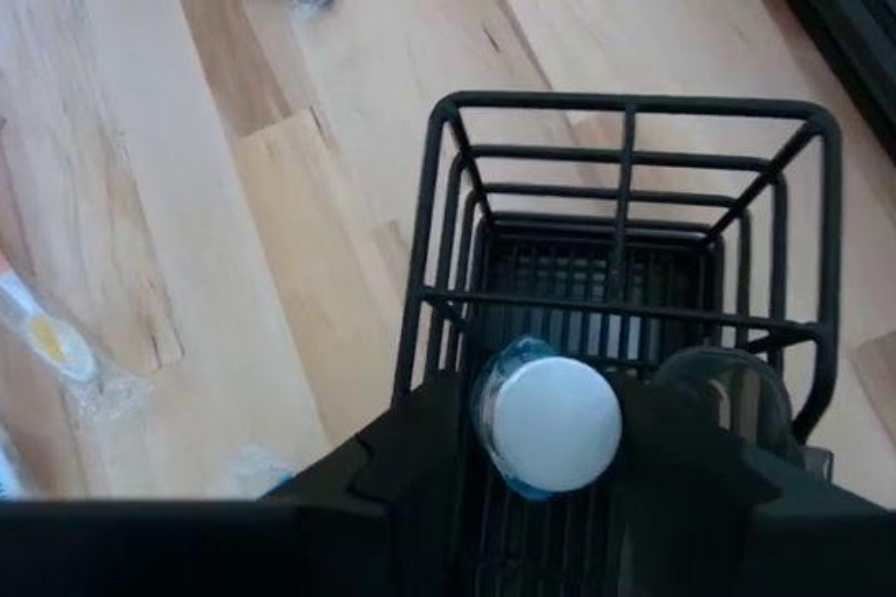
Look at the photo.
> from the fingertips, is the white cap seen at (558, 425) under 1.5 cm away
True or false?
false
